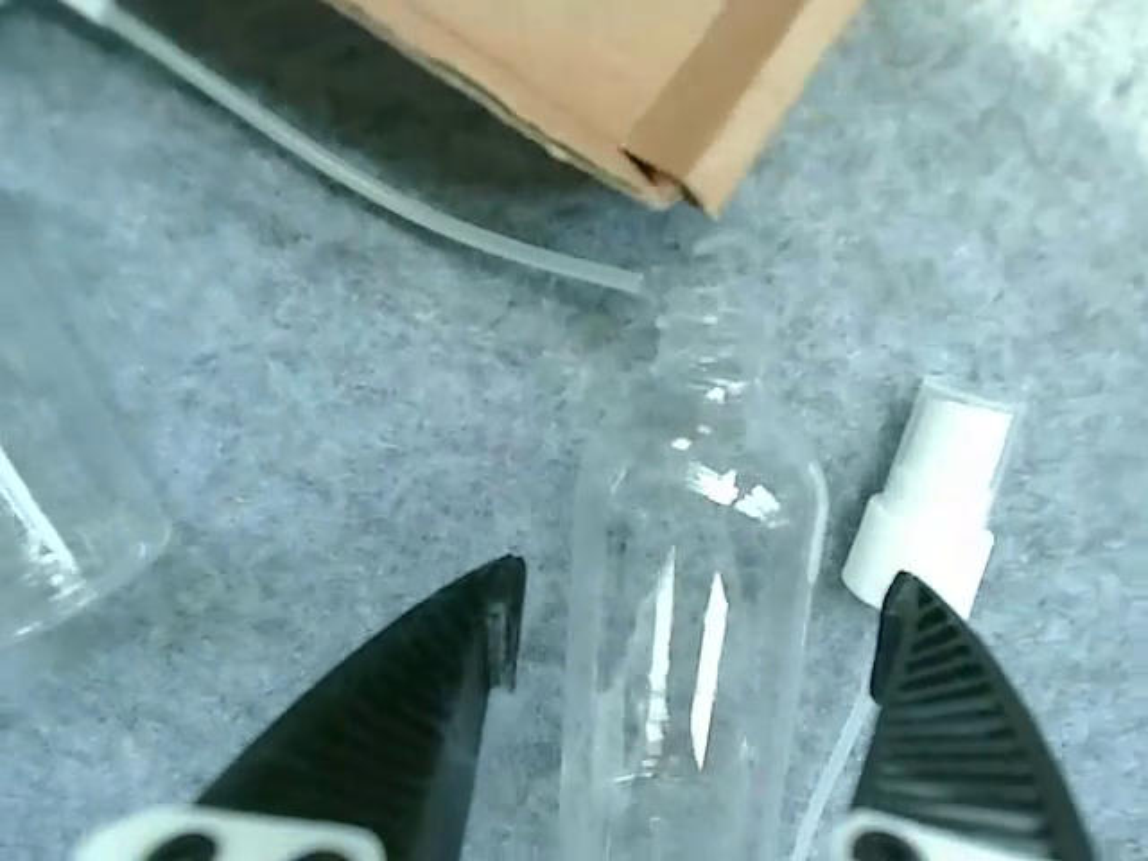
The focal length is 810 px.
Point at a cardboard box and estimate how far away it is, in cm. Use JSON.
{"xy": [655, 94], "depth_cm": 13.1}
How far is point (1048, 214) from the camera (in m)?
0.14
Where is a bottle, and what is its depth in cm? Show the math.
Location: (700, 510)
Edges: (572, 571), (811, 587)
Size in pixels = √((811 − 572)² + (587 − 571)²) = 240 px
Physical size ≈ 4.9 cm
Depth = focal length × physical size ÷ size in pixels = 810 × 4.9 ÷ 240 = 16.5 cm
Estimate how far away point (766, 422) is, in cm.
15.4
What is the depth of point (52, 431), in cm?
15.1
